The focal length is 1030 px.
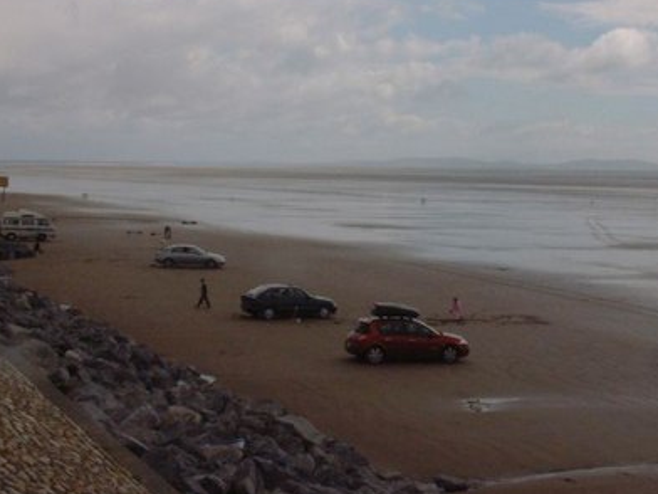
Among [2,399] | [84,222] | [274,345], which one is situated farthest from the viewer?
[84,222]

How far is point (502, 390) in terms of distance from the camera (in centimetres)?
2306

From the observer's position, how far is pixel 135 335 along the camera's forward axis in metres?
28.9

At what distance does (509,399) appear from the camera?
22265 mm

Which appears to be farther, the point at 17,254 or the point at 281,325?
the point at 17,254

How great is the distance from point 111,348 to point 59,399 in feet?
26.1

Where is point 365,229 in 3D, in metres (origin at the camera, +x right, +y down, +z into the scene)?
(2.54, -1.23, 71.94)

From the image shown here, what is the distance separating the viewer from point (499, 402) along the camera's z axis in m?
21.9

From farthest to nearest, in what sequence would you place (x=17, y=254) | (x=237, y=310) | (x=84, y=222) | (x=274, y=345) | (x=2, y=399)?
1. (x=84, y=222)
2. (x=17, y=254)
3. (x=237, y=310)
4. (x=274, y=345)
5. (x=2, y=399)

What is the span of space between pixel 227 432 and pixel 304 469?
168 centimetres

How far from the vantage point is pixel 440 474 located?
1689 cm

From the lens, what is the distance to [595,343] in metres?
29.2

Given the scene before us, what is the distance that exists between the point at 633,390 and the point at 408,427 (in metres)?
6.65

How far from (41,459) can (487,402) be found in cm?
1273

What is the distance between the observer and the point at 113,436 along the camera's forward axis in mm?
13592

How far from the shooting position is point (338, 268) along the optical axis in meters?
46.7

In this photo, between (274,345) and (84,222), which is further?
(84,222)

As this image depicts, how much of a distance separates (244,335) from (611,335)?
11.0m

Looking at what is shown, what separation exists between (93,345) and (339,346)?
23.5 feet

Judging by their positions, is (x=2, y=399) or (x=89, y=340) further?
(x=89, y=340)

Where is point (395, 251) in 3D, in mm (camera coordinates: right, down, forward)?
(3615, 232, 55879)

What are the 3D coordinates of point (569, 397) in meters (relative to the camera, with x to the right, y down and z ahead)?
(5.30, 3.31, 22.53)

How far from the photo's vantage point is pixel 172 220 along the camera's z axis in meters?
75.7
